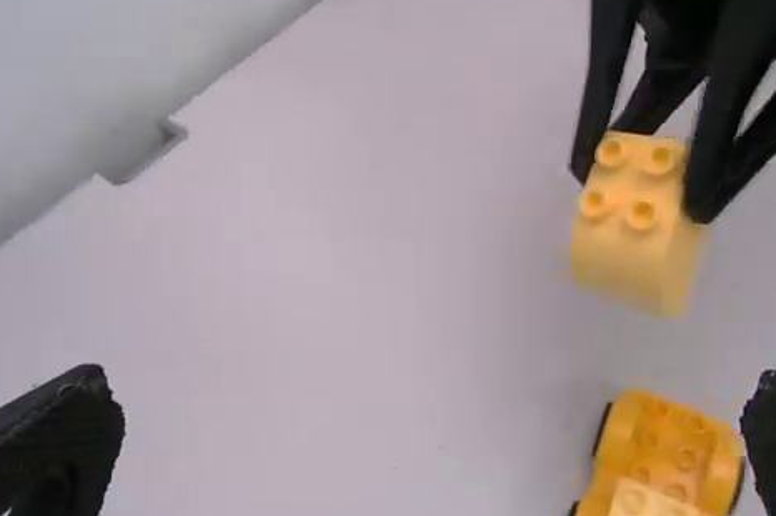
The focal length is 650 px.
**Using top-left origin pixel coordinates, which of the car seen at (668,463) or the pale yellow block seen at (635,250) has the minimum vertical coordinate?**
The pale yellow block.

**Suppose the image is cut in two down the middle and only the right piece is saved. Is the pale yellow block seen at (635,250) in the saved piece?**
Yes.

